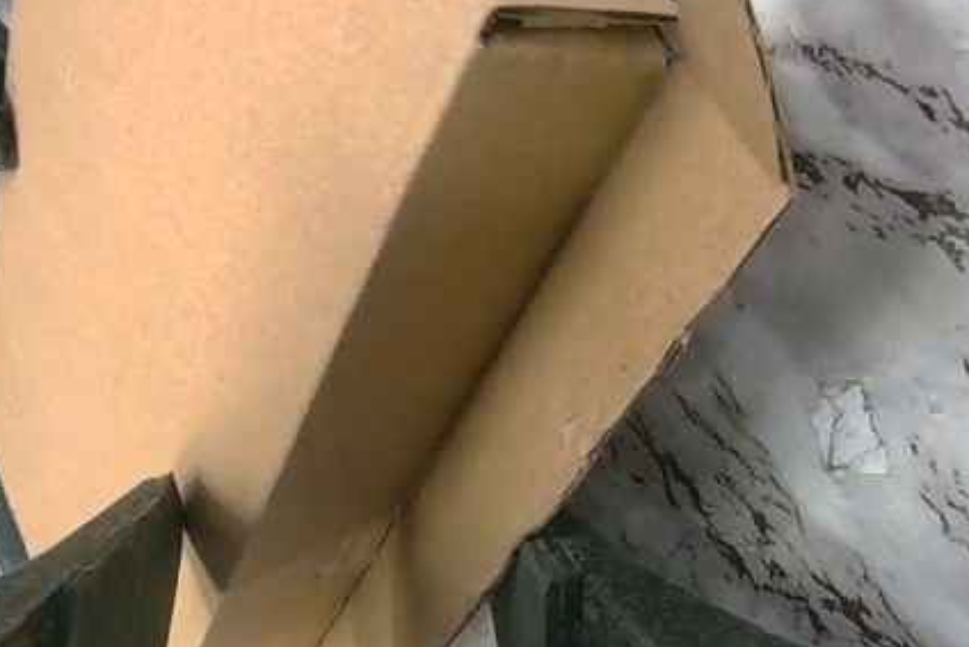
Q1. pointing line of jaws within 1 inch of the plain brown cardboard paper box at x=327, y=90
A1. No.

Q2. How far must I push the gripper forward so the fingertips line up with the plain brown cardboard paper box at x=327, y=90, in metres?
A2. Roughly 0.013 metres.

